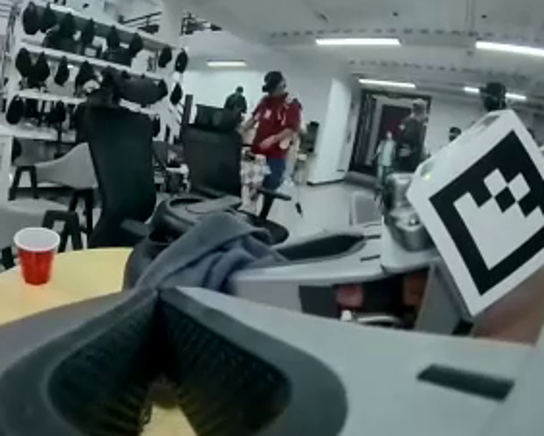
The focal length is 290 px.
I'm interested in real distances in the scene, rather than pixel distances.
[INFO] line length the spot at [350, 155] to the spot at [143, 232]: 603 cm
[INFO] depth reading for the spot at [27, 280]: 36 cm
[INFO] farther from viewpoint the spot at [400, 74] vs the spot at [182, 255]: the spot at [400, 74]
